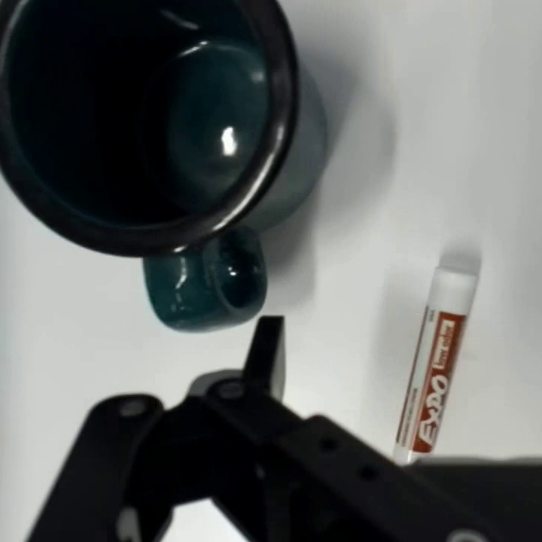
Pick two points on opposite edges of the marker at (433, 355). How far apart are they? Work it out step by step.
Physical size ~ 1.8 cm
Endpoints: (417, 351), (456, 361)
Size in pixels = sqrt((456 - 417)**2 + (361 - 351)**2) = 40 px
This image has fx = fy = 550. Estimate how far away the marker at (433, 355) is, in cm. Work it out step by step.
Distance from the camera = focal length * physical size / size in pixels = 550 * 1.8 / 40 = 24.8 cm
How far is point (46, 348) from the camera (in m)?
0.28
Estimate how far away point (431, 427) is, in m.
0.24
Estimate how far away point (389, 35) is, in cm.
24.5
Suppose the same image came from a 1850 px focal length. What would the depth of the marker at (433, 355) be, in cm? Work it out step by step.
Distance from the camera = focal length * physical size / size in pixels = 1850 * 1.8 / 40 = 83.2 cm
